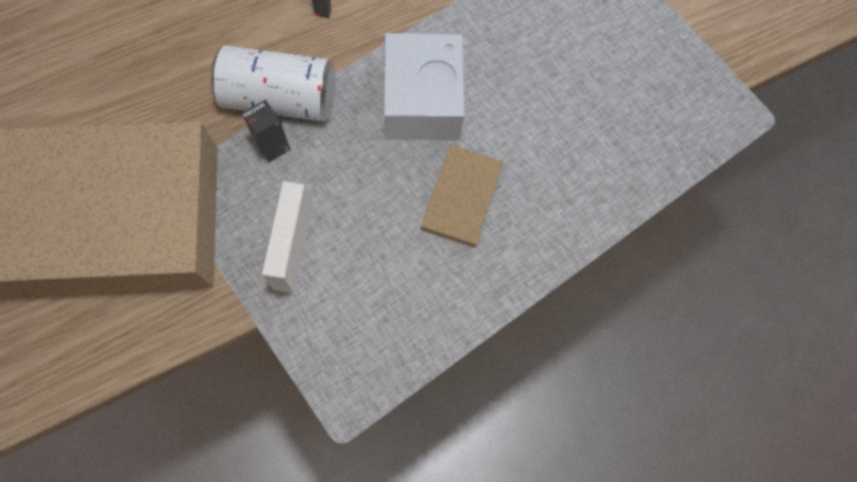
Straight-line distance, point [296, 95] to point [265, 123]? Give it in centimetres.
5.1 cm.
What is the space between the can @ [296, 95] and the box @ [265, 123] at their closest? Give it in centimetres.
0.7 cm.
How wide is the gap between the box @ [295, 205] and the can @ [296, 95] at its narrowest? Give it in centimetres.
9.0 cm.
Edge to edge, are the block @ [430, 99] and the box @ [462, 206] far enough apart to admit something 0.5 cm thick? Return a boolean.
True
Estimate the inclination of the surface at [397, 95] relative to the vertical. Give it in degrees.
90 deg.
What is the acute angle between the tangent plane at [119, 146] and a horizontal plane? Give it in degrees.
0 deg.
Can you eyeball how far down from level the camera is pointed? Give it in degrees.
73 deg.
